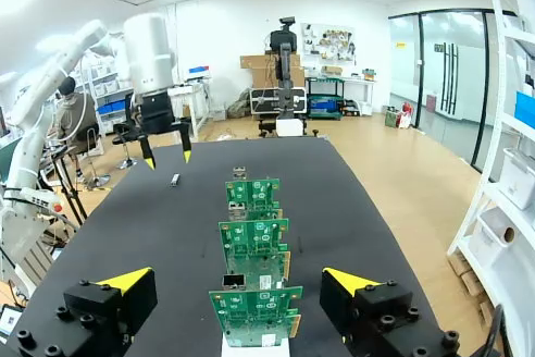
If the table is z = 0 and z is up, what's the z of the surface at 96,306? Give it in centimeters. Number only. 22.2
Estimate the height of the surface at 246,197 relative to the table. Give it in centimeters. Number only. 12.3
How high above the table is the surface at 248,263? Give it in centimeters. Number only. 8.7
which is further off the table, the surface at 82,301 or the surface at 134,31 surface at 134,31
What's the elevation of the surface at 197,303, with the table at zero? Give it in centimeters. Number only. 0.0
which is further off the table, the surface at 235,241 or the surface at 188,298 surface at 235,241
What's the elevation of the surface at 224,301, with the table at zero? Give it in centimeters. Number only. 13.4
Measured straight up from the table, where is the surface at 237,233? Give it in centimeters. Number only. 13.2
